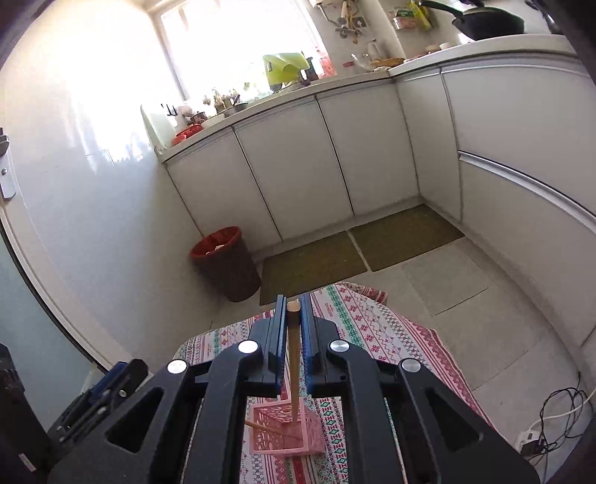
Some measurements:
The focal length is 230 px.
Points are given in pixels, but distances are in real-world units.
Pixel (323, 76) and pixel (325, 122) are 680mm apart.
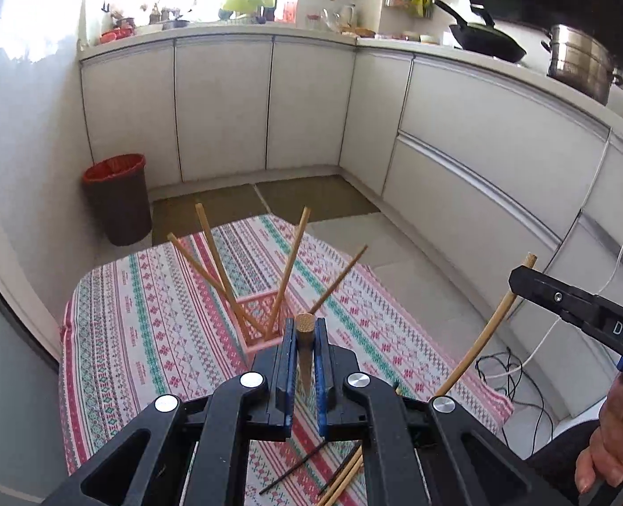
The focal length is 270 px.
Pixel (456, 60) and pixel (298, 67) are 670mm apart.
